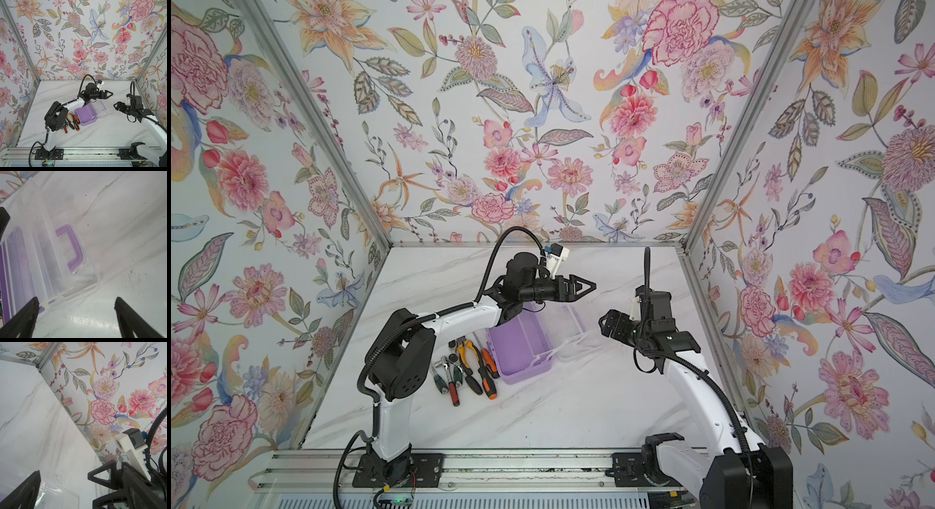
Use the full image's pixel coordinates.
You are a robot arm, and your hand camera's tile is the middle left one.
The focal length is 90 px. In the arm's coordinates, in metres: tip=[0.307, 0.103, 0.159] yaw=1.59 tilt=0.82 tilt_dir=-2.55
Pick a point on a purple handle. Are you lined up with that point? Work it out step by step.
Purple handle: at (76, 247)
Going straight down, the gripper lands at: (106, 284)
Offset right in the image ≈ -0.076 m
Offset up in the image ≈ 0.089 m
Image right, in the arm's axes = (cos(yaw), sin(yaw)) = (cos(1.59), sin(1.59)) = (-0.019, 1.000)
Image up, in the arm's axes = (-sin(yaw), cos(yaw)) = (-1.000, -0.019)
Move = offset right × image right + offset up × image up = -0.076 × (-0.019, 1.000) + 0.089 × (-1.000, -0.019) = (-0.088, -0.078) m
Target = tip + move = (0.307, 0.103) + (-0.088, -0.078) = (0.219, 0.025) m
Distance to move = √((-0.088)² + (-0.078)²) = 0.118 m
Lined up (within 0.02 m)? 0.118 ≥ 0.02, so no
